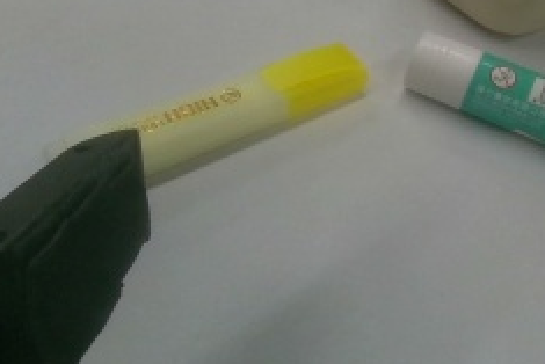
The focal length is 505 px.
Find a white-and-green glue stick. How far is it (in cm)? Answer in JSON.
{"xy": [520, 94], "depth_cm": 19.2}
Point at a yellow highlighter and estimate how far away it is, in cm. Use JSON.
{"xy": [223, 112], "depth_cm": 18.2}
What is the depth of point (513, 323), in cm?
15.2
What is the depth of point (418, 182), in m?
0.185
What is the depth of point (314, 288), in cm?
15.3
